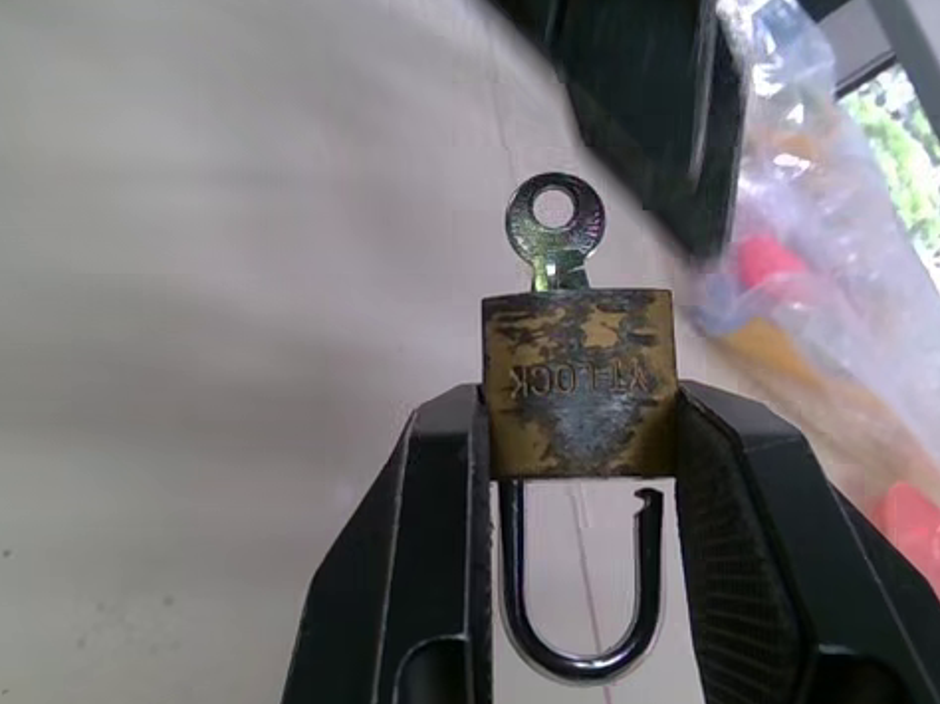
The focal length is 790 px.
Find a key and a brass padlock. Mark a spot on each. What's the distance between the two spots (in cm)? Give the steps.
Key: pixel (552, 236), depth ≈ 10.8 cm
Brass padlock: pixel (582, 379), depth ≈ 9.7 cm
Gap in the image plane ≈ 2.0 cm
Depth gap = 10.8 - 9.7 = 1.1 cm
Total distance = √(gap in the image plane² + depth gap²) = √(2.0² + 1.1²) = 2.3 cm
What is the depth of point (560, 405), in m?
0.096
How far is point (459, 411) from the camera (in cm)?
9.2
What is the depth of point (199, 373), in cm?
19.4
